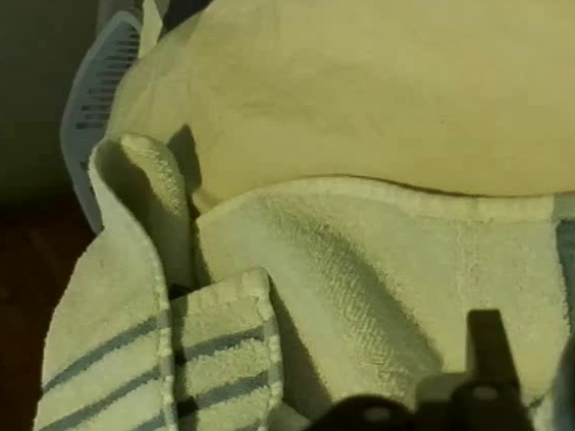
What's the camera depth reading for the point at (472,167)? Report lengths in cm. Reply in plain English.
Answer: About 24.5 cm.
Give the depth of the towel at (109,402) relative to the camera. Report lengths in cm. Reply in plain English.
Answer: That's 37.0 cm.
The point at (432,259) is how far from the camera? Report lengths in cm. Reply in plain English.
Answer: That's 26.2 cm.
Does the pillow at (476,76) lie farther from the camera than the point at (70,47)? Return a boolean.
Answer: False
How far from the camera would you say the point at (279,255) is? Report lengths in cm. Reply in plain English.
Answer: Roughly 33.3 cm.
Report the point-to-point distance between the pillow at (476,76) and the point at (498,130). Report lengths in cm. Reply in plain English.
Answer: Just about 2.0 cm.
